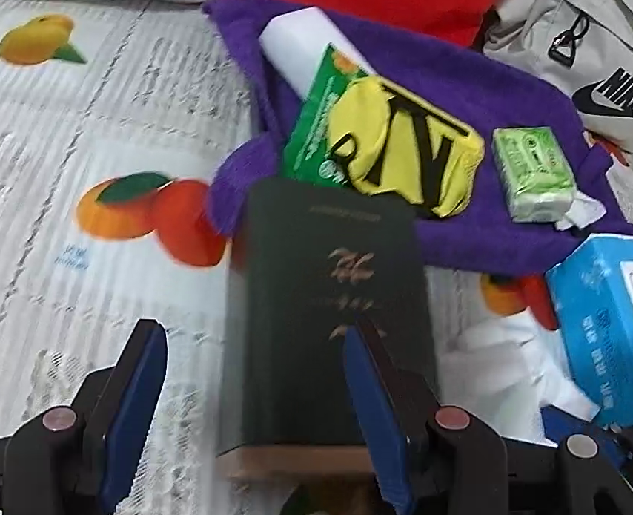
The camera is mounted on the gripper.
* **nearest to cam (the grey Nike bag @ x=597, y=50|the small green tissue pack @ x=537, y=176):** small green tissue pack
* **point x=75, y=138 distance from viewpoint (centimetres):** 23.5
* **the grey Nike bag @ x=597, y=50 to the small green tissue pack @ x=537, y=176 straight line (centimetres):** 22.8
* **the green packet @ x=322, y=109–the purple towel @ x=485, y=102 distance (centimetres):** 22.1
